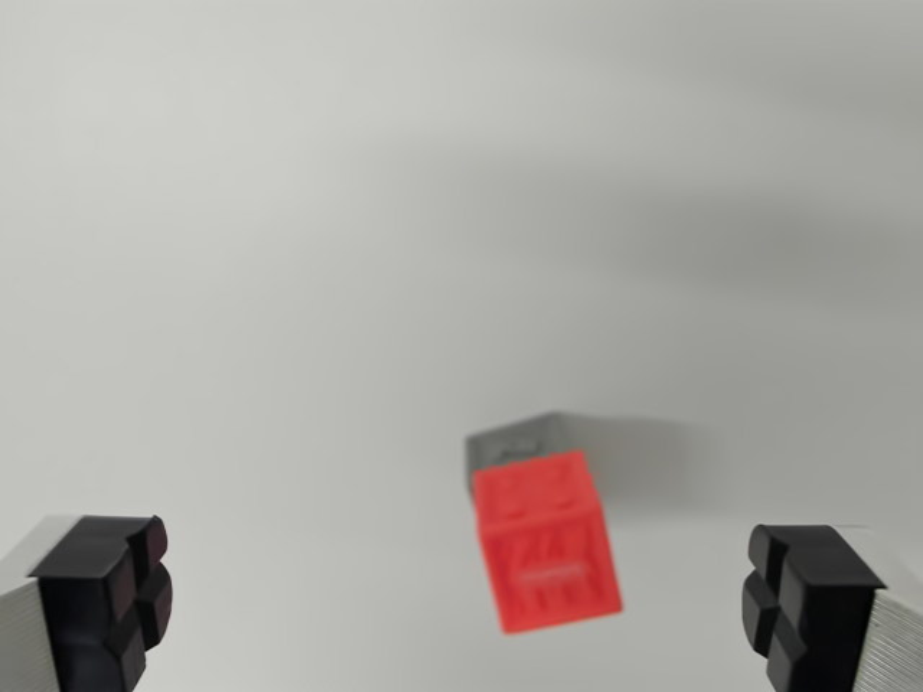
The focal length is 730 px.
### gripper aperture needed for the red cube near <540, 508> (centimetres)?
5 centimetres.

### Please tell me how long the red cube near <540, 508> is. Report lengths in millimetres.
75 millimetres.

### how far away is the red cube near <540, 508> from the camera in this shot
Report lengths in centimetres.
32 centimetres.

